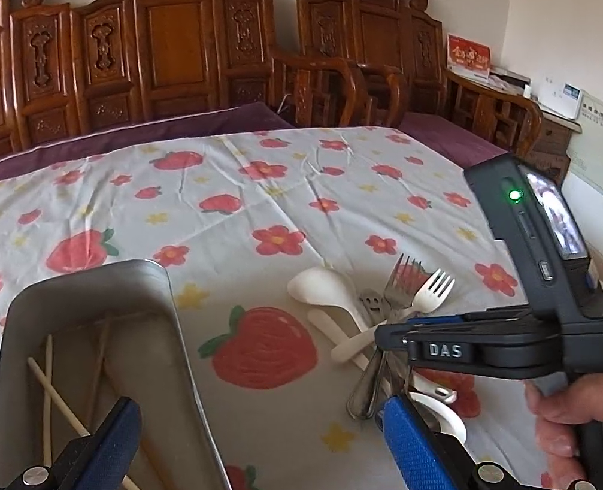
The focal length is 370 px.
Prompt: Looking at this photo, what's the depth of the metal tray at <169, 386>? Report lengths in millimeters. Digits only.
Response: 225

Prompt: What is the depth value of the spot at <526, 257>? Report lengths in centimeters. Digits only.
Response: 14

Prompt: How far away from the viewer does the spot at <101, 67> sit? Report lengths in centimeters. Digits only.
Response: 100

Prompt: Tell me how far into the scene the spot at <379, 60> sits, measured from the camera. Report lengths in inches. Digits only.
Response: 54

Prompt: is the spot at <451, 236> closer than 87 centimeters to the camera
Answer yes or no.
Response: Yes

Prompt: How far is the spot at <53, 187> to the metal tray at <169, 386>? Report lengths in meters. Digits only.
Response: 0.42

